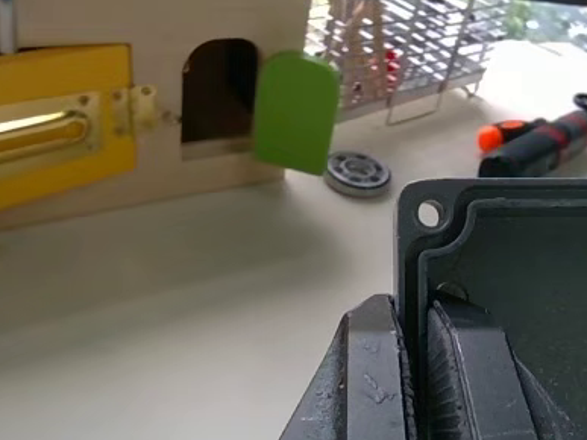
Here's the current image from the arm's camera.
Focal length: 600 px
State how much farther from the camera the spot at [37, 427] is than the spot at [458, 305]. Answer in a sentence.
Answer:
Seen from the camera, the spot at [37, 427] lies further off than the spot at [458, 305] by about 15.7 cm.
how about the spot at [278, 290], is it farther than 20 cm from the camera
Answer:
yes
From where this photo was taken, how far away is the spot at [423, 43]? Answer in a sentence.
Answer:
From the lens, the spot at [423, 43] is about 46.5 cm away.
